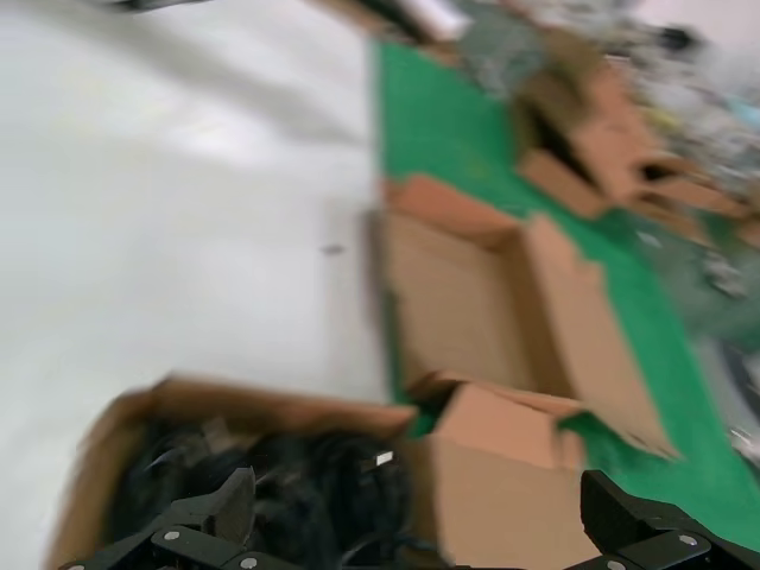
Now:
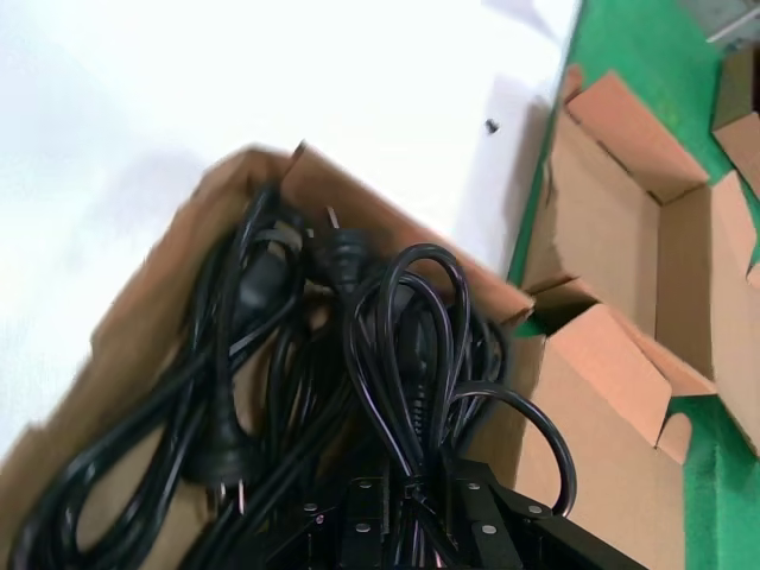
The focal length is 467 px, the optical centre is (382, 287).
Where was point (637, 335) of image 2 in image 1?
[506, 393]
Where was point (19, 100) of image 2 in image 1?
out of view
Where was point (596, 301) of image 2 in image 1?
[464, 381]
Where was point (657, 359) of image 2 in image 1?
[529, 402]
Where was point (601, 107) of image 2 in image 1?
[419, 199]
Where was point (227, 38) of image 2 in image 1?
[67, 277]
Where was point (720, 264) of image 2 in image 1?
[554, 290]
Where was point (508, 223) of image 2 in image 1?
[373, 332]
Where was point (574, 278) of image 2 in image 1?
[439, 371]
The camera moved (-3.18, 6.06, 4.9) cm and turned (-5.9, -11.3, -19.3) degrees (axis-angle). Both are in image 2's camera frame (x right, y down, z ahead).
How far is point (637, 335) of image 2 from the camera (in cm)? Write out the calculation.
Same point in image 1: (506, 393)
Lens distortion: small
Corrected for the turn = (506, 393) rotated by (5.9, 11.3, 19.3) degrees = (568, 402)
Shift in x = 568 - 637 = -69 px
Pixels from centre = 568 - 382 = 186 px
Depth = (focal length * move right - pixels from centre * move ahead) / shift = (467 * (-3.18) - 186 * 4.9) / (-69) = (-1485.06 - 911.4) / (-69) = -2396.46 / (-69) = 34.7 cm
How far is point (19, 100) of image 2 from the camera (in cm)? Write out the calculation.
Same point in image 1: out of view, so can't triangulate
Depth ≈ 22.8 cm
